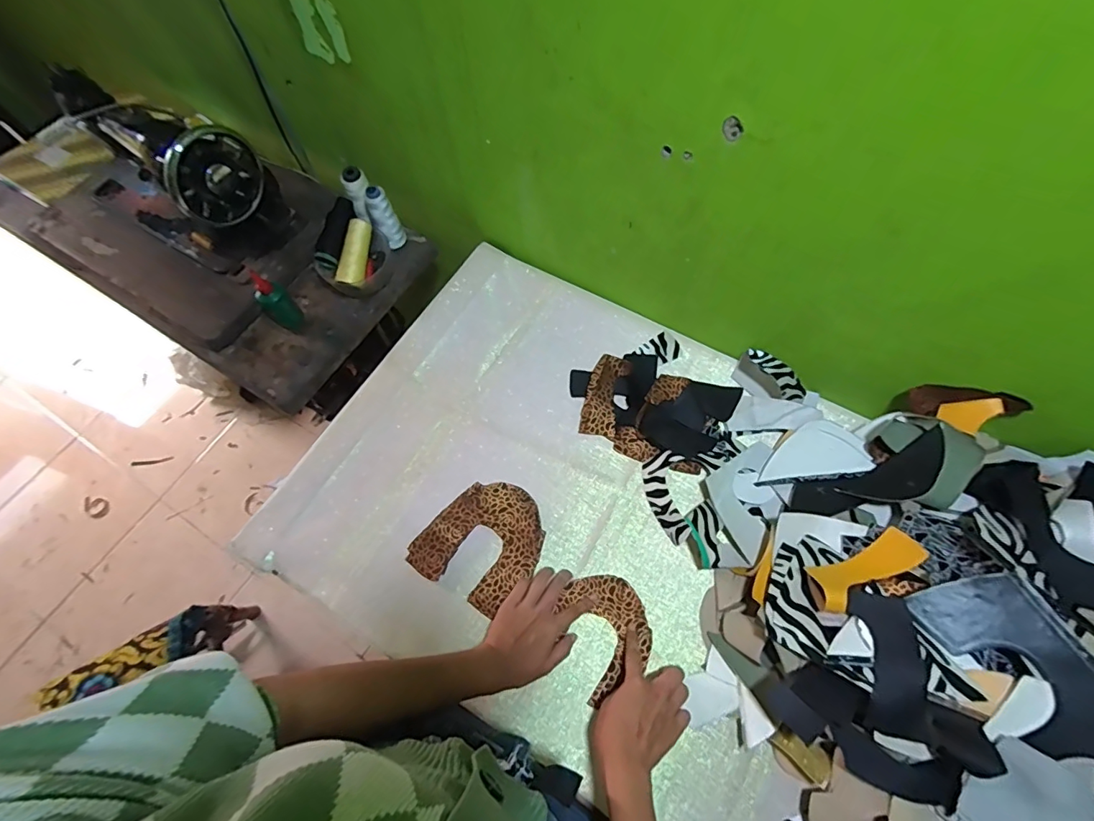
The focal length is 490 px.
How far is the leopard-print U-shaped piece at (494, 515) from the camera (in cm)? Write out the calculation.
Opposite edges: (519, 486), (432, 581)
Actual size ≈ 17.3 cm
Size in the image = √((519 - 432)² + (581 - 486)²) = 129 px
Distance = focal length · actual size / size in the image = 490 · 17.3 / 129 = 65.7 cm
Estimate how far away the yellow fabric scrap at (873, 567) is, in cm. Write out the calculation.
Opposite edges: (821, 606), (928, 553)
Actual size ≈ 12.7 cm
Size in the image = √((928 - 821)² + (606 - 553)²) = 119 px
Distance = focal length · actual size / size in the image = 490 · 12.7 / 119 = 52.3 cm
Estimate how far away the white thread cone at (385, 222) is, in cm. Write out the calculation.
Opposite edges: (367, 187), (401, 248)
Actual size ≈ 11.9 cm
Size in the image = √((401 - 367)² + (248 - 187)²) = 70 px
Distance = focal length · actual size / size in the image = 490 · 11.9 / 70 = 83.3 cm
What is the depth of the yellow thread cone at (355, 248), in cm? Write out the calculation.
Opposite edges: (364, 220), (348, 284)
Actual size ≈ 11.0 cm
Size in the image = √((364 - 348)² + (284 - 220)²) = 66 px
Distance = focal length · actual size / size in the image = 490 · 11.0 / 66 = 81.7 cm
